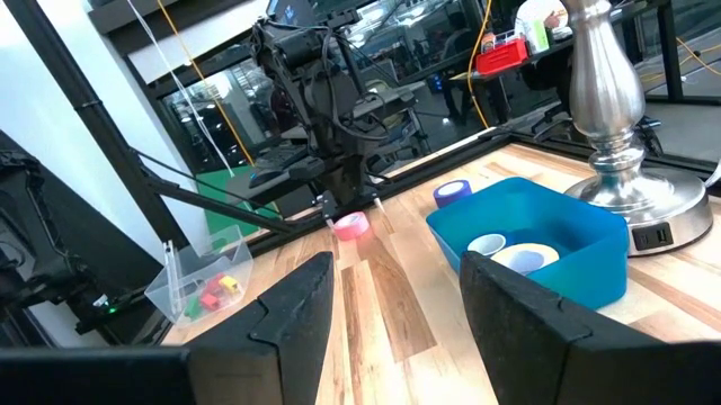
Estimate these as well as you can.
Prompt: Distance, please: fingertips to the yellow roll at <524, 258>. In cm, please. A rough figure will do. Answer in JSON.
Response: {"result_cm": 26}

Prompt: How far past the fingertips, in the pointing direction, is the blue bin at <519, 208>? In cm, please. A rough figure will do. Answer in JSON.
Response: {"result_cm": 33}

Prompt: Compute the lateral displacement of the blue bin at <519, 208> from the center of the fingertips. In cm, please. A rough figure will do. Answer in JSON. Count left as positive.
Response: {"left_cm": -17}

